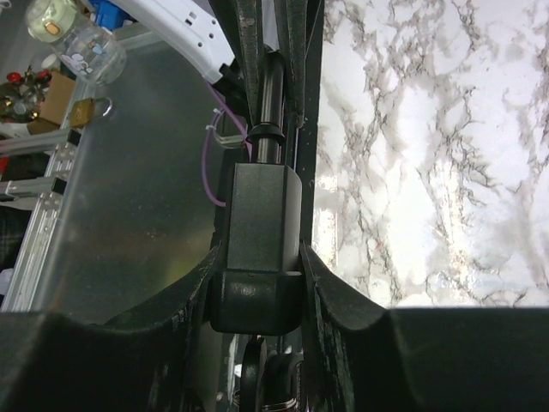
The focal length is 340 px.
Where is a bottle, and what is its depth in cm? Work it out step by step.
Pixel: (84, 46)
Edge pixels: (59, 58), (90, 21)
Size in the image = √((90 − 59)² + (58 − 21)²) = 48 px
Actual size ≈ 10.1 cm
Depth = focal length × actual size ÷ size in the image = 340 × 10.1 ÷ 48 = 71.5 cm
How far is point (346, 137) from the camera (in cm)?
50.7
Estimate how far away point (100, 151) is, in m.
0.71
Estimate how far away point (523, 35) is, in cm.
45.7
